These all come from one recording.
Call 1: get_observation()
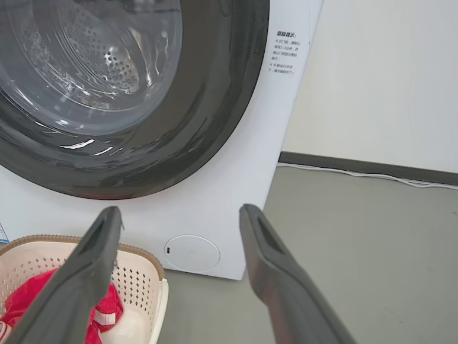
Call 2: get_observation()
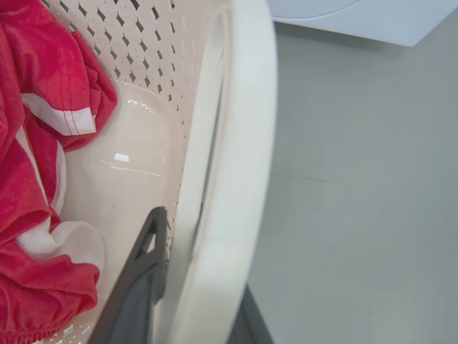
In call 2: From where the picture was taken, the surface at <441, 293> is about 0.210m away.
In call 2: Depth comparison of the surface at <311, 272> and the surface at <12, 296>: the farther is the surface at <311, 272>.
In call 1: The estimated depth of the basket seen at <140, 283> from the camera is 0.491m.
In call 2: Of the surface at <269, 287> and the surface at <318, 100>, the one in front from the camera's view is the surface at <269, 287>.
